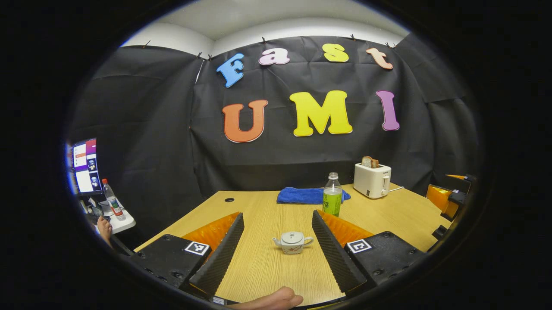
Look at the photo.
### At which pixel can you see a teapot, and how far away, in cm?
(292, 242), 25 centimeters

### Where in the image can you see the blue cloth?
(302, 194)

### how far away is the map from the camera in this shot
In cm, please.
not visible

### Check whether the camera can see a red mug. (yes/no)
no

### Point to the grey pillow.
not found

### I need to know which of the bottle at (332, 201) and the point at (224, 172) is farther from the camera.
the point at (224, 172)

